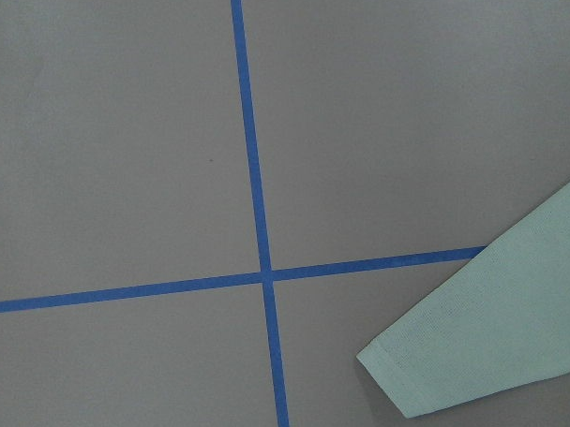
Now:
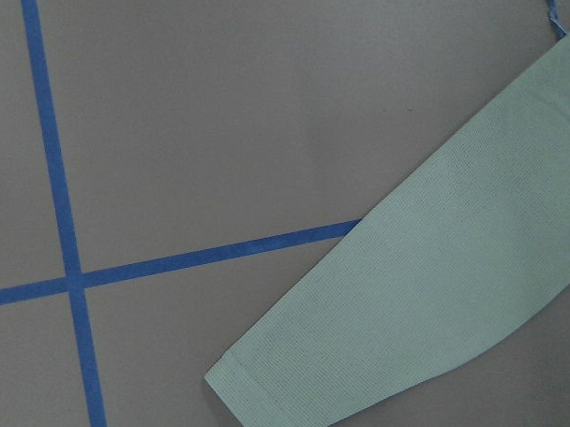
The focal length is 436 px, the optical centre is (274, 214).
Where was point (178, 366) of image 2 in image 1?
[337, 346]
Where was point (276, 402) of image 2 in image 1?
[411, 383]
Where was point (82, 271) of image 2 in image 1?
[272, 268]
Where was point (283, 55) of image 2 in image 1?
[428, 113]
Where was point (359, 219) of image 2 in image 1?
[485, 246]
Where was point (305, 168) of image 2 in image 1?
[441, 201]
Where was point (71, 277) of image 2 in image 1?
[264, 272]
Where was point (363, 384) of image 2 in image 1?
[482, 378]
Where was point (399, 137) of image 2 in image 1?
[522, 180]
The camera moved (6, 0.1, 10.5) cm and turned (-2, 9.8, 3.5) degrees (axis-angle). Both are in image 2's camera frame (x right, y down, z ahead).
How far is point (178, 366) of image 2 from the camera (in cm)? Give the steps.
In image 1: (337, 346)
Lens distortion: small
Corrected for the turn = (337, 346) rotated by (2, -9.8, -3.5) degrees = (269, 326)
Disparity in x = 269 − 178 = 91 px
Pixels from centre = 269 − 274 = -5 px
Depth = (focal length × move right − pixels from centre × move ahead) / disparity = (436 × 6 − (-5) × 10.5) / 91 = (2616 − (-52.5)) / 91 = 2668.5 / 91 = 29.3 cm
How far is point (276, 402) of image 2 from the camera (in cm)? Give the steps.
In image 1: (411, 383)
Lens distortion: small
Corrected for the turn = (411, 383) rotated by (2, -9.8, -3.5) degrees = (340, 354)
Disparity in x = 340 − 276 = 64 px
Pixels from centre = 340 − 274 = 66 px
Depth = (focal length × move right − pixels from centre × move ahead) / disparity = (436 × 6 − 66 × 10.5) / 64 = (2616 − 693) / 64 = 1923 / 64 = 30.0 cm
